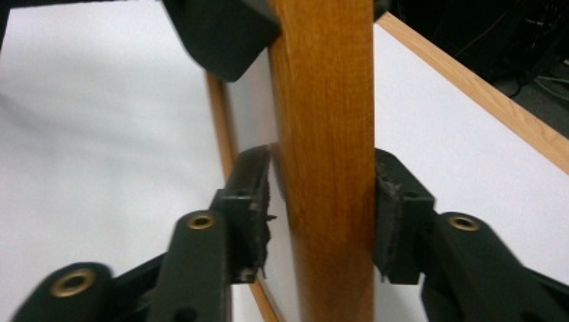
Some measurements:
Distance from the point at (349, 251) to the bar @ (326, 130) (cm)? That's roughly 3.5cm.
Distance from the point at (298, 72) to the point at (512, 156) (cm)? That's roughly 33.7cm.
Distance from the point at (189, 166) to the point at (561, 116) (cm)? That's roughly 187.8cm.
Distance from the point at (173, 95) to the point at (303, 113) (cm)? That's roughly 29.8cm.
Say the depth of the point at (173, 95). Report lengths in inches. About 13.3in from the camera.
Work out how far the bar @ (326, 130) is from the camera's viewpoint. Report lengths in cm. I'd say 7.5cm.
